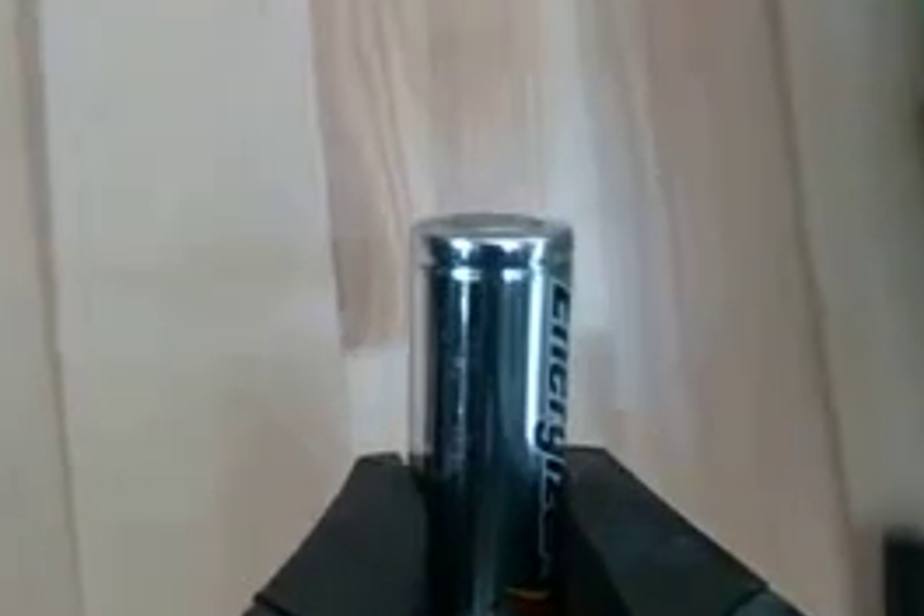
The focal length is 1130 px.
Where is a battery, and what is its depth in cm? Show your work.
Pixel: (488, 470)
Opposite edges: (435, 488), (561, 488)
Size in the image = 561 − 435 = 126 px
True size ≈ 1.0 cm
Distance = focal length × true size ÷ size in the image = 1130 × 1.0 ÷ 126 = 9.0 cm
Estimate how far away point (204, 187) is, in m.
0.182
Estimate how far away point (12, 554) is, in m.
0.174
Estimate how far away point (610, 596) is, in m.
0.074
